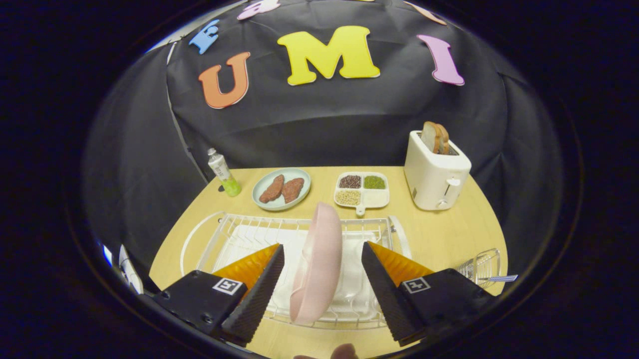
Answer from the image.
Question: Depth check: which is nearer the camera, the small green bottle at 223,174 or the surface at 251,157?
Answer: small green bottle at 223,174

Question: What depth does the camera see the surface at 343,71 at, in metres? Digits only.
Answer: 0.422

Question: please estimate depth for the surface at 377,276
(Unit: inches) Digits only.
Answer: 3.5

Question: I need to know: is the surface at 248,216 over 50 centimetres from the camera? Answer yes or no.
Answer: no

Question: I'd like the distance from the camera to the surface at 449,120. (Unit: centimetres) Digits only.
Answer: 45.8

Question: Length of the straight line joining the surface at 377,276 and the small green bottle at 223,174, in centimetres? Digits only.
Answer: 53.7

